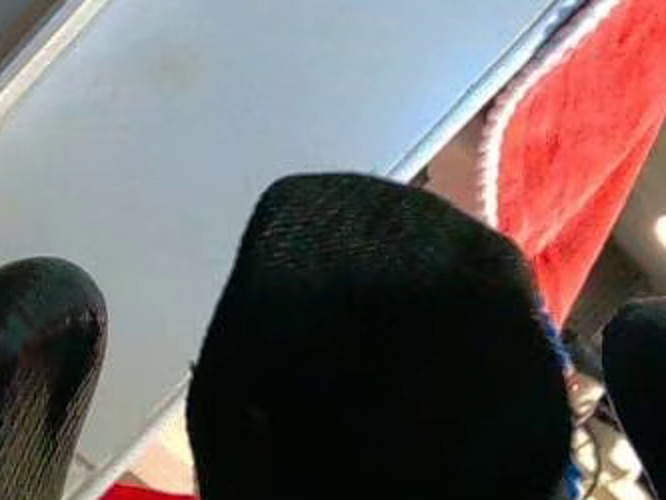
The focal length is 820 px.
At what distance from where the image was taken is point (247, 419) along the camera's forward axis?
0.08 meters

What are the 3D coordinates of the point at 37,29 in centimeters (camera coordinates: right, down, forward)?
(-9.6, -7.2, 25.8)

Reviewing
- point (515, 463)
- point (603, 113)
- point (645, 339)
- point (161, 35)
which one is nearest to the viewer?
point (515, 463)

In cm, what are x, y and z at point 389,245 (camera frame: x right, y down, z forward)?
(0.5, -0.1, 8.2)

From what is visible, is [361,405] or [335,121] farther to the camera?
[335,121]

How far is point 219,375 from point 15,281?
0.03 m

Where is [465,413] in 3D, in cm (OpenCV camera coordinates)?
(1.2, 1.5, 7.4)

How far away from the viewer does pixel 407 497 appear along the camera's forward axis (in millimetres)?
70

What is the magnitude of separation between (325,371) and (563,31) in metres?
0.28

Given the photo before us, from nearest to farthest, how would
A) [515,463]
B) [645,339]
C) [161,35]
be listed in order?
[515,463] < [645,339] < [161,35]

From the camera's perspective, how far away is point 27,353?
7.6 cm

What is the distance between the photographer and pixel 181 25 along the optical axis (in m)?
0.28

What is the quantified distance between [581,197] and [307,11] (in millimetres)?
188

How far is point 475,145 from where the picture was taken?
357mm

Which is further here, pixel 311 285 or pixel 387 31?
pixel 387 31

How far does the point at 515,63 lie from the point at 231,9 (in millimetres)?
112

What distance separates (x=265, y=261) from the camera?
80 millimetres

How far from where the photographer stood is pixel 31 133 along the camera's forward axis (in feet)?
0.89

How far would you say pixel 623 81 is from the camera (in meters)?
0.38

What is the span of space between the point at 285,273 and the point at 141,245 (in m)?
0.23

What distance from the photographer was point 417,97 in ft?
1.04

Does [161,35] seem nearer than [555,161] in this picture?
Yes

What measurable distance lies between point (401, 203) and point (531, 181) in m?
0.31
